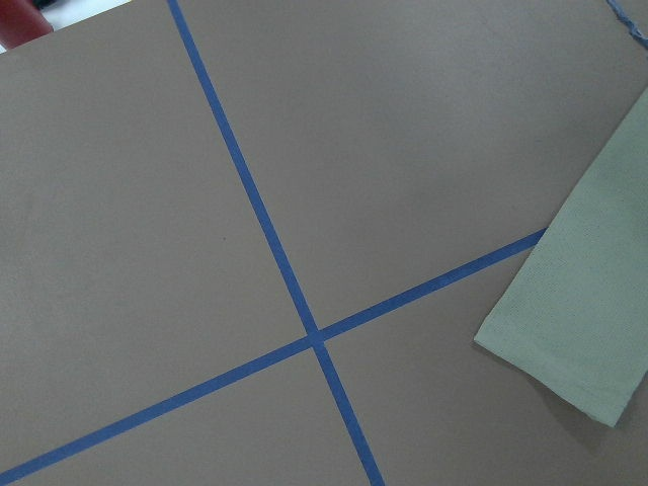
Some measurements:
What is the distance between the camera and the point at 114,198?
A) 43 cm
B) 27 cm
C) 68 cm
A

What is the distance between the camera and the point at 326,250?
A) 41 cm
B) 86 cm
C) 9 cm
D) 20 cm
A

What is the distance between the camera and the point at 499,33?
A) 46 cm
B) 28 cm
A

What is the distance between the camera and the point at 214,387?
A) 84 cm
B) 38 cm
B

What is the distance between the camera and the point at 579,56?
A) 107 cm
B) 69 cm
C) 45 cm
C

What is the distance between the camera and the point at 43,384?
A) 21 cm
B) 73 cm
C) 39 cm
C

